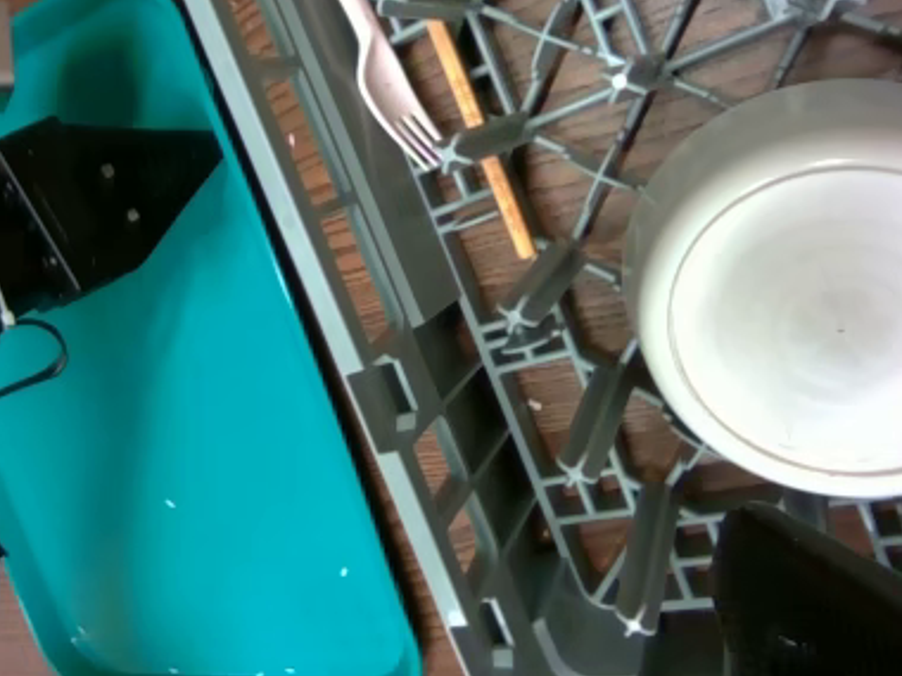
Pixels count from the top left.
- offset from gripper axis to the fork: 1.2 cm right / 0.4 cm up
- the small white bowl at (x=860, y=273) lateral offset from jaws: 12.3 cm right
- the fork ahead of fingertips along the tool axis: 23.1 cm
